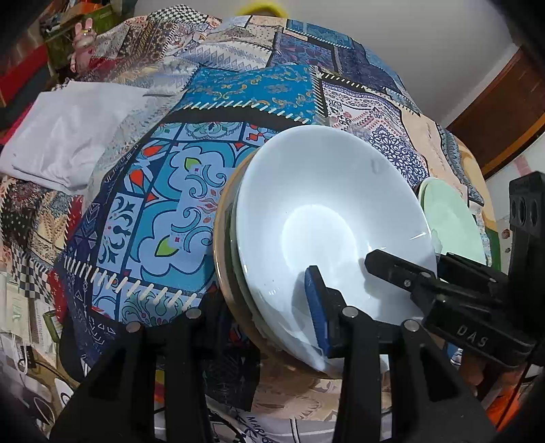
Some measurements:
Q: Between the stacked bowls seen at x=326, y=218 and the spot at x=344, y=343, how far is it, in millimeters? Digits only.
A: 95
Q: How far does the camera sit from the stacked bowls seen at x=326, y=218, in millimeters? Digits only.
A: 146
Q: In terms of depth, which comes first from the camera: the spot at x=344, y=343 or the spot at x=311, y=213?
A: spot at x=344, y=343
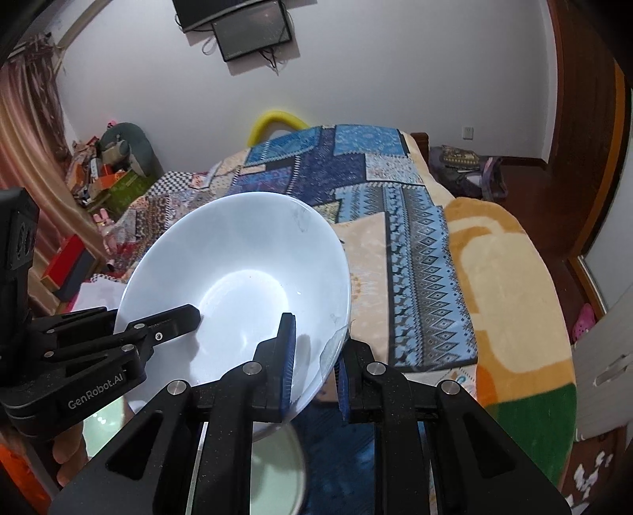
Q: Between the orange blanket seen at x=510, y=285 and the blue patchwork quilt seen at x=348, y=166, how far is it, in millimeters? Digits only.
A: 413
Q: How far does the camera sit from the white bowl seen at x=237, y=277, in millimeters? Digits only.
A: 161
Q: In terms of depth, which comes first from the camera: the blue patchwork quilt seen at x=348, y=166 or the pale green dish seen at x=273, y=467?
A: pale green dish
